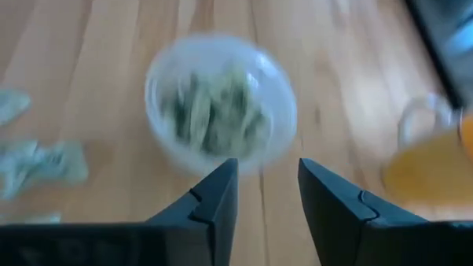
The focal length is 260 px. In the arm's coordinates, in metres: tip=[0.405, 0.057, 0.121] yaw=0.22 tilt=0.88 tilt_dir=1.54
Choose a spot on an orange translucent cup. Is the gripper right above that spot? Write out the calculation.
Orange translucent cup: at (437, 161)
Where the gripper would land: (216, 218)
Gap right in the image ≈ 0.192 m
Gap up in the image ≈ 0.050 m
Image right, in the arm's axes = (cos(yaw), sin(yaw)) = (cos(0.22), sin(0.22)) = (0.976, 0.218)
Image up, in the arm's axes = (-sin(yaw), cos(yaw)) = (-0.218, 0.976)
Move = gap right × image right + gap up × image up = 0.192 × (0.976, 0.218) + 0.050 × (-0.218, 0.976) = (0.176, 0.091) m
New position = tip + move = (0.405, 0.057) + (0.176, 0.091) = (0.581, 0.148) m
Length of the move = √(0.176² + 0.091²) = 0.198 m
Lined up (within 0.02 m)? 0.198 ≥ 0.02, so no
